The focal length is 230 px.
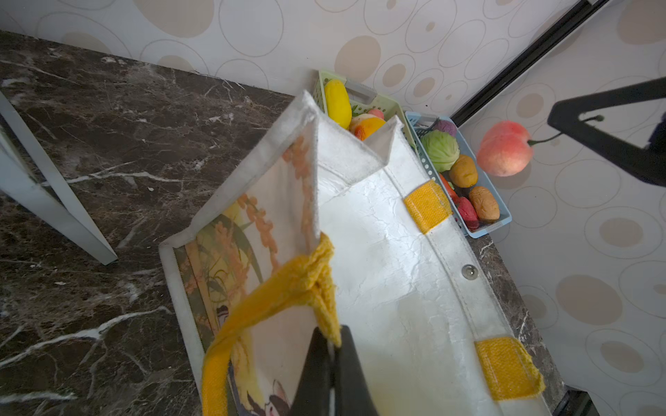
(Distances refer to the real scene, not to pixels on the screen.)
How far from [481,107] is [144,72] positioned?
829 millimetres

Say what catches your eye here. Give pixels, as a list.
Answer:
- peach [505,148]

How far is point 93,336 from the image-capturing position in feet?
0.729

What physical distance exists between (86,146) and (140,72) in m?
0.146

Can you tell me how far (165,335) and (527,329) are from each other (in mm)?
716

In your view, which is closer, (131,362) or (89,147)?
(131,362)

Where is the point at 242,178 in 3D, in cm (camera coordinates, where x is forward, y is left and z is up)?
(14.8, 5.5, 1.8)

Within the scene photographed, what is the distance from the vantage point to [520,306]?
0.567 metres

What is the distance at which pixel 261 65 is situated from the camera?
0.455 m

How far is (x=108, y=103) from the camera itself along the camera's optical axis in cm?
32.0

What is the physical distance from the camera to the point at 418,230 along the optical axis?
238 mm

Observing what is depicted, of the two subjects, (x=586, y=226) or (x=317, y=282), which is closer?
(x=317, y=282)

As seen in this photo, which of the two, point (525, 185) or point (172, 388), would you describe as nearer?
point (172, 388)

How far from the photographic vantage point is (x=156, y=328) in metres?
0.245

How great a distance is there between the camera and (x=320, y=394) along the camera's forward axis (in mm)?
63

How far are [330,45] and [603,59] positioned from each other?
598 mm

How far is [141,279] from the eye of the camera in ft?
0.841

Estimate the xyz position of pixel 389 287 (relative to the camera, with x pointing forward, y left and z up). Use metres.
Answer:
(0.235, -0.060, -0.074)
